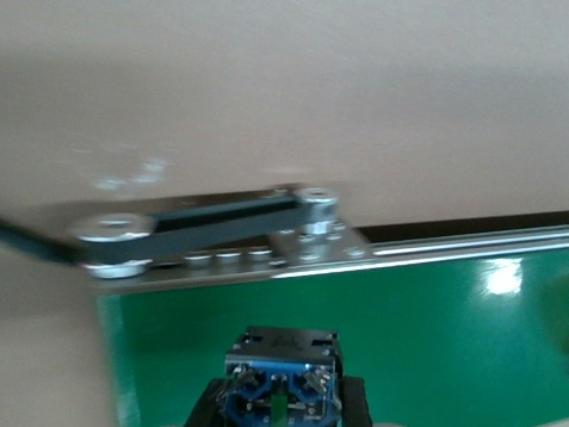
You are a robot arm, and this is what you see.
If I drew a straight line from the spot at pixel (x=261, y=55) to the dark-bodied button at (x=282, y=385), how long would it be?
Around 17.7 centimeters
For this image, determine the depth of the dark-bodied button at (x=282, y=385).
Around 13.2 centimeters
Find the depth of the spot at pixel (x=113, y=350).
Around 21.5 centimeters
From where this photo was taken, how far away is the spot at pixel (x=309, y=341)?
Around 14.9 centimeters
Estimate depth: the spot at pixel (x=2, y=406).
Around 28.3 centimeters
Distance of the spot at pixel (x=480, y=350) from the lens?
Around 27.5 centimeters
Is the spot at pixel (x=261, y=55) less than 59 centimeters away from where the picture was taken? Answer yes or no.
Yes
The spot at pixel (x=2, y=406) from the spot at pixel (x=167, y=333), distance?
Around 14.5 centimeters
